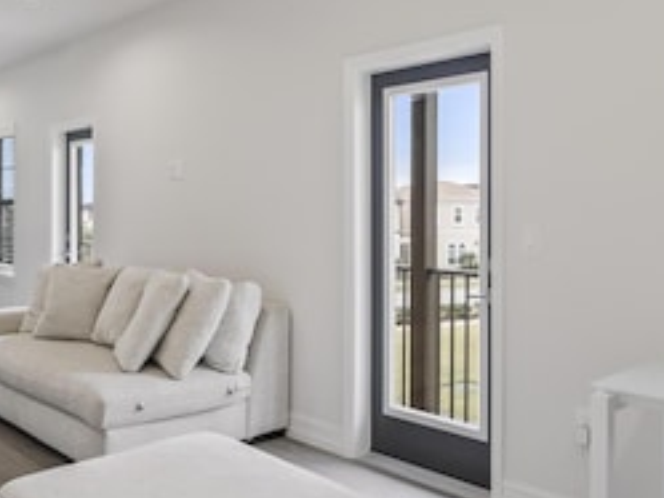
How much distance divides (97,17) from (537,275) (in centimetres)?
392

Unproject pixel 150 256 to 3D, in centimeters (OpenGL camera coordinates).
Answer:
(-130, -4, -506)

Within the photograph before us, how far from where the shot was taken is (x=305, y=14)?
3.83 meters

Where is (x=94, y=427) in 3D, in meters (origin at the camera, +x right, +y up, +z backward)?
(-1.09, -0.81, -3.32)

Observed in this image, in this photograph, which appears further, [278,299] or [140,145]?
[140,145]

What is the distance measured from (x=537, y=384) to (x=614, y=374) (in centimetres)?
47

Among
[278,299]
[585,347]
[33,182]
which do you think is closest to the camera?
[585,347]

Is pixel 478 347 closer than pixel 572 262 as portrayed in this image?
No

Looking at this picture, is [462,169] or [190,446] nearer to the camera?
[190,446]

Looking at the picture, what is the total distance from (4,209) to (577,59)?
21.0 ft

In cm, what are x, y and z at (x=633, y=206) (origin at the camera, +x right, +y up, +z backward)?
(110, 16, -263)

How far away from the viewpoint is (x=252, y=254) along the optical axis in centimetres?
425

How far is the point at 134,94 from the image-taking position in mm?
5175

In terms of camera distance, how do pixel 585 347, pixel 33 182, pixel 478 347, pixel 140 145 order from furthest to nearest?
1. pixel 33 182
2. pixel 140 145
3. pixel 478 347
4. pixel 585 347

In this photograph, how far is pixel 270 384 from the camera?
13.1 feet

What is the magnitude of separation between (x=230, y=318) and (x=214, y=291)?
17 cm

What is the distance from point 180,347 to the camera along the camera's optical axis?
12.0 feet

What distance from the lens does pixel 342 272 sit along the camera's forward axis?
3.70 m

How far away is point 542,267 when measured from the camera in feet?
9.58

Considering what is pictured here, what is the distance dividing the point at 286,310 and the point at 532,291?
1.54 metres

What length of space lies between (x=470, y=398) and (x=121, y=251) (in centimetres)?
306

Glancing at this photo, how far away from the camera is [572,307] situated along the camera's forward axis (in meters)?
2.83

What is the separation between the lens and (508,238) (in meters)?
3.02
